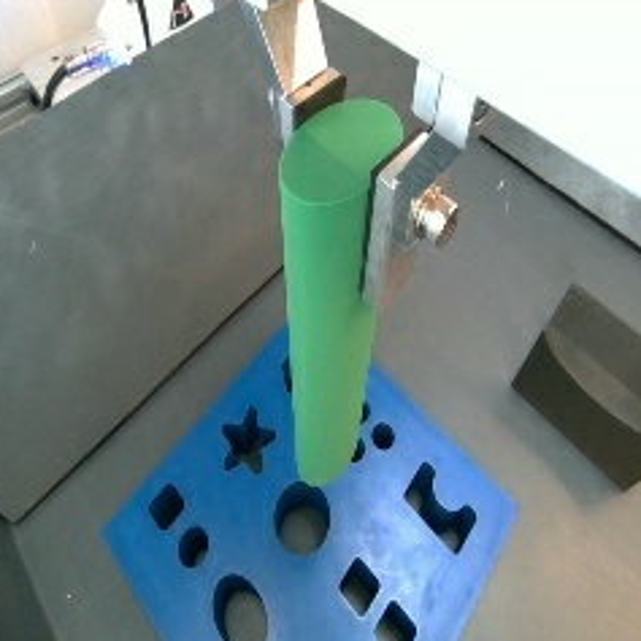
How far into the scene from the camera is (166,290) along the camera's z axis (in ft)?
1.390

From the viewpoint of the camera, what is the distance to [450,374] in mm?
440

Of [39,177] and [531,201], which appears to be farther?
[531,201]

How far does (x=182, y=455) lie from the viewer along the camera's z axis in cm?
34.7

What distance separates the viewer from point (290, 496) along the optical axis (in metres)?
0.351

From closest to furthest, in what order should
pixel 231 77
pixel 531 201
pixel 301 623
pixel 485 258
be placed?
pixel 301 623
pixel 231 77
pixel 485 258
pixel 531 201

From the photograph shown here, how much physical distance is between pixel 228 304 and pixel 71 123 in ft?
0.622

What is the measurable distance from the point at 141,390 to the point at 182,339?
55 mm

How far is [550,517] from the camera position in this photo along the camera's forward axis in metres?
0.376

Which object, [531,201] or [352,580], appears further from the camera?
[531,201]

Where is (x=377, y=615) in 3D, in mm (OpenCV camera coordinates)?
(40, 157, 295)

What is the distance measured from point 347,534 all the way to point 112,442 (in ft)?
0.789

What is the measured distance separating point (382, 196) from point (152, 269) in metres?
0.353

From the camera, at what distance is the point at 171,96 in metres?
0.413

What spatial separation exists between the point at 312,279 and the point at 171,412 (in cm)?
33.0

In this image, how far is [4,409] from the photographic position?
13.98 inches

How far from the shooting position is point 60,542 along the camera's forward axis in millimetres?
364

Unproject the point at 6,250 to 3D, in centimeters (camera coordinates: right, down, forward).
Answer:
(-26.0, -4.4, 34.7)

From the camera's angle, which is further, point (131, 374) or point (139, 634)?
point (131, 374)

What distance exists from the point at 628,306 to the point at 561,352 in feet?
0.557

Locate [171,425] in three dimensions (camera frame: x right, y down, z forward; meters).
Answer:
(-0.146, 0.078, 0.414)

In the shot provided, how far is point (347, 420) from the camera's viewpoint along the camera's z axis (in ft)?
0.646

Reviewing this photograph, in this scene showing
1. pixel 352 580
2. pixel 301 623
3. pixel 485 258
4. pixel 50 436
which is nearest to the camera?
pixel 301 623
